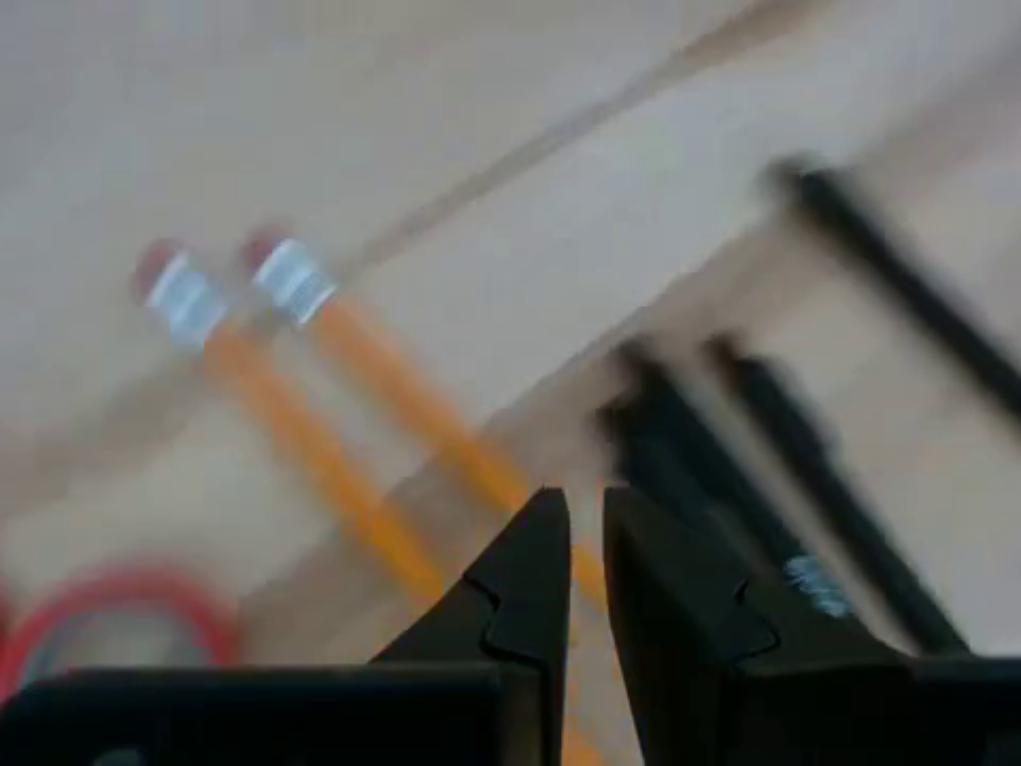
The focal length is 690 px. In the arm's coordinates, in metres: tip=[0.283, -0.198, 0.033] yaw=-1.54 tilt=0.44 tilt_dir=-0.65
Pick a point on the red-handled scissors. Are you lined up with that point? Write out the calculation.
Red-handled scissors: pixel (22, 624)
Going straight down, the gripper lands at: (504, 474)
Error right in the image ≈ -0.092 m
Error up in the image ≈ -0.023 m
Image right, in the arm's axes = (cos(yaw), sin(yaw)) = (cos(-1.54), sin(-1.54)) = (0.031, -1.000)
Image up, in the arm's axes = (-sin(yaw), cos(yaw)) = (1.000, 0.031)
Move = error right · image right + error up · image up = -0.092 · (0.031, -1.000) + (-0.023) · (1.000, 0.031) = (-0.026, 0.091) m
Target = tip + move = (0.283, -0.198) + (-0.026, 0.091) = (0.257, -0.107) m
Length of the move = √((-0.026)² + 0.091²) = 0.095 m
Lined up (within 0.02 m)? 0.095 ≥ 0.02, so no
